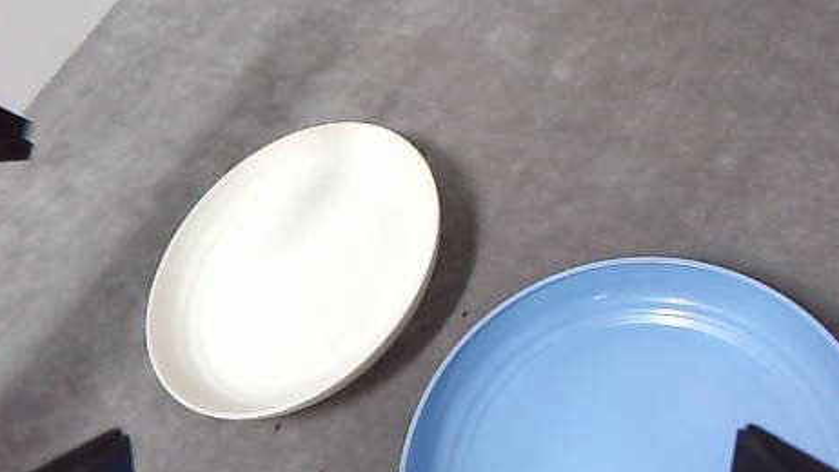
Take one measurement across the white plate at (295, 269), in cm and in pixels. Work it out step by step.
Real span ≈ 19.5 cm
Opposite edges: (172, 394), (415, 151)
Span in the image = sqrt((415 - 172)^2 + (394 - 151)^2) = 344 px
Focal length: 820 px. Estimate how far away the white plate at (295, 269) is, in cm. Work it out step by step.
Distance = focal length * real span / span in the image = 820 * 19.5 / 344 = 46.5 cm
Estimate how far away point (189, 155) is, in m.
0.62
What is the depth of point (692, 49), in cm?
46.1
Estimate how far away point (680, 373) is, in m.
0.36
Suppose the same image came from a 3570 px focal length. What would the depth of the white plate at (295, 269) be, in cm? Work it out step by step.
Distance = focal length * real span / span in the image = 3570 * 19.5 / 344 = 202.4 cm
